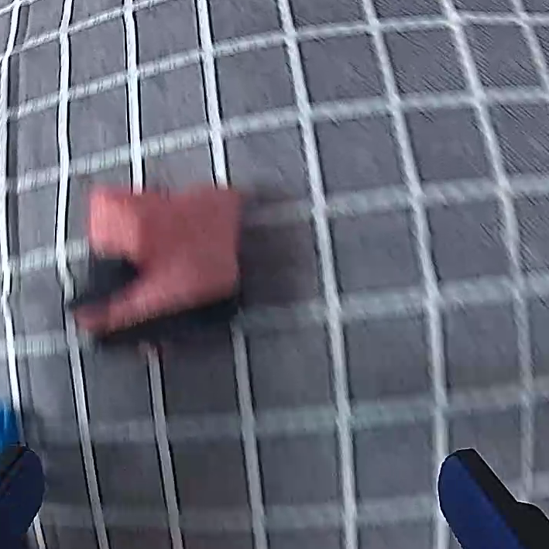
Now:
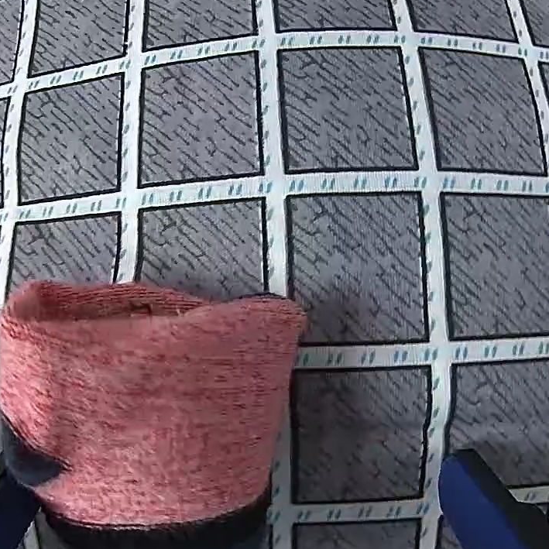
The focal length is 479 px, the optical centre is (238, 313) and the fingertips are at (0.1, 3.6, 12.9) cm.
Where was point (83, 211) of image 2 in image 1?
[109, 158]
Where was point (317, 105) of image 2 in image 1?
[237, 83]
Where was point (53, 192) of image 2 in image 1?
[91, 150]
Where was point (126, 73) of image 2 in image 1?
[129, 81]
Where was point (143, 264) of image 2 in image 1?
[146, 184]
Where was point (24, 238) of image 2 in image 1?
[74, 179]
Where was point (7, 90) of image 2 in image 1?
[56, 98]
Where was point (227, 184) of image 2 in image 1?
[189, 133]
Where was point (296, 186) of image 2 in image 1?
[227, 126]
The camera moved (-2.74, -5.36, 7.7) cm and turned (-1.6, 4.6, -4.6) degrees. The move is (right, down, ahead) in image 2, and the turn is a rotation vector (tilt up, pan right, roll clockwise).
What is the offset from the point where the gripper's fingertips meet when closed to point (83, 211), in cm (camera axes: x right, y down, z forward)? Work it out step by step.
Same point in image 1: (109, 158)
Lens distortion: too large to triangulate
Depth ≈ 12.1 cm
Right of the camera ≈ -4.1 cm
Down from the camera ≈ -2.7 cm
Offset = (right, down, depth) - fingertips = (-4.1, -2.7, 12.1) - (0.1, 3.6, 12.9) = (-4.2, -6.3, -0.8) cm
Would the fingertips close on that exact spot? no
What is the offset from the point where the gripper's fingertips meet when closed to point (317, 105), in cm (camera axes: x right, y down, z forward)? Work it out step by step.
Same point in image 1: (237, 83)
Lens distortion: large, but it has little effect on this depth
Without the rotation = (237, 83) rotated by (1.6, -4.6, 4.6) degrees = (218, 65)
Shift in x = 218 - 317 = -99 px
Pixels from centre = 218 - 238 = -20 px
Depth = (focal length * move right - pixels from centre * move ahead) / shift = (479 * (-2.74) - (-20) * 7.7) / (-99) = (-1312.46 - (-154)) / (-99) = -1158.46 / (-99) = 11.7 cm
Right of the camera ≈ 2.1 cm
Down from the camera ≈ -5.5 cm
Offset = (right, down, depth) - fingertips = (2.1, -5.5, 11.7) - (0.1, 3.6, 12.9) = (2.0, -9.1, -1.2) cm
Would the fingertips close on that exact spot? no
